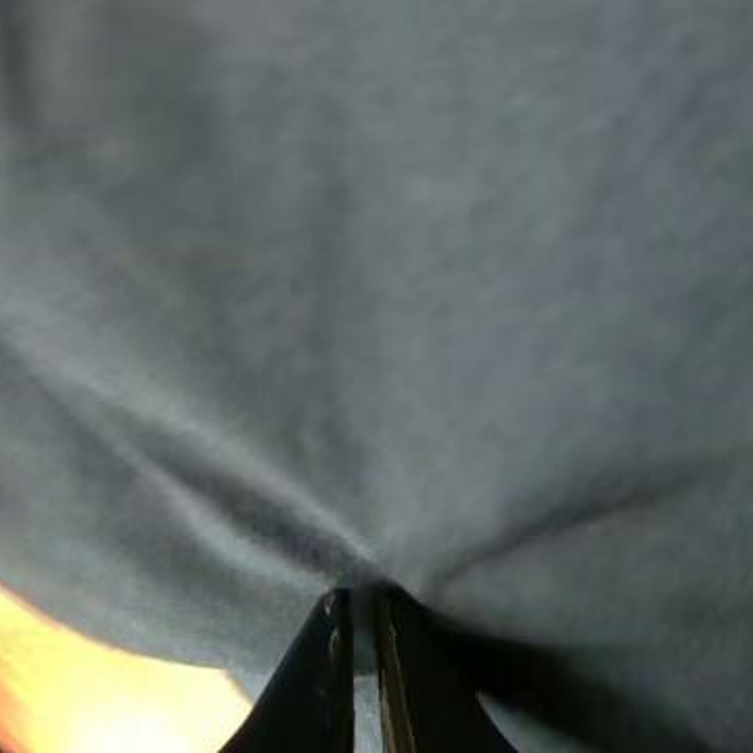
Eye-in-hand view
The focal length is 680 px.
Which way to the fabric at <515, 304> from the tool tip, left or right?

It's right for the fabric at <515, 304>.

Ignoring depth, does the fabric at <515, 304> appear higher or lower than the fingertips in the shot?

In the shot, the fabric at <515, 304> appears higher than the fingertips.

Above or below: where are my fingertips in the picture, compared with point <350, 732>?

In the picture, the fingertips are above point <350, 732>.

